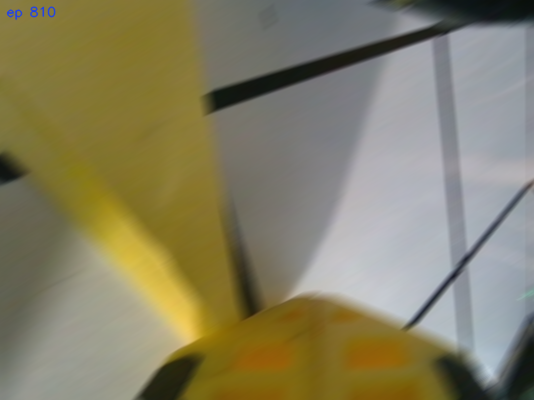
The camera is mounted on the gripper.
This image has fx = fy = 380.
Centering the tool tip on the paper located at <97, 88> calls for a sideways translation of 1.4 inches to the left.
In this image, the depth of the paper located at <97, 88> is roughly 2.4 inches.
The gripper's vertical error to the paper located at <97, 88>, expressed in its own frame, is 2.3 inches up.
